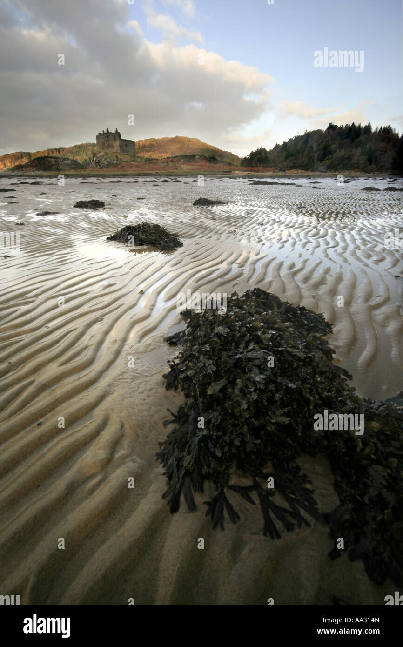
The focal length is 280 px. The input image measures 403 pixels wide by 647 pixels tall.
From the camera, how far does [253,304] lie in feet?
9.76

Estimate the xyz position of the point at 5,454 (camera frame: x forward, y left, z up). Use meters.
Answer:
(1.95, 1.35, -0.90)

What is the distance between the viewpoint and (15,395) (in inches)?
94.8

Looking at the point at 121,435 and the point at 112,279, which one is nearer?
the point at 121,435

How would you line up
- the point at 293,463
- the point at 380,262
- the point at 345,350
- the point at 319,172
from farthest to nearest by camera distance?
the point at 319,172, the point at 380,262, the point at 345,350, the point at 293,463

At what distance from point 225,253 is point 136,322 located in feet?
10.3

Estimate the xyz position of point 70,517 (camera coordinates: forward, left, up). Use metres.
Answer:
(1.61, 0.75, -1.11)

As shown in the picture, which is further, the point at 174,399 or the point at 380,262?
the point at 380,262

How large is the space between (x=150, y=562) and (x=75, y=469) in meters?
0.75

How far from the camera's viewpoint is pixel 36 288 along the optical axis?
4215 mm

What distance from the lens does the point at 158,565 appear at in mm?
1438

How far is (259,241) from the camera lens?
22.5 feet

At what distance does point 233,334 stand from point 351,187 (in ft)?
82.9

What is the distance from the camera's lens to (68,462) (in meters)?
1.92

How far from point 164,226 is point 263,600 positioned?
27.5ft

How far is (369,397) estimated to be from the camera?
93.4 inches

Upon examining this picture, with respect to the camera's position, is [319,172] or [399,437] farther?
[319,172]

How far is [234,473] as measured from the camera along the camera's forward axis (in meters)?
1.82

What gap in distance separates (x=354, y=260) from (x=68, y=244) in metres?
6.10

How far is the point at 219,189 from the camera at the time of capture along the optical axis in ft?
68.0

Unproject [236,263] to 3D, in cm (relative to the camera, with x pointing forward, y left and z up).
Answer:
(543, -67, 115)

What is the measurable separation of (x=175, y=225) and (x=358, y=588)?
853 cm

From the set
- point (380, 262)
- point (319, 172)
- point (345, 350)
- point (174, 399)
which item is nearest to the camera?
point (174, 399)
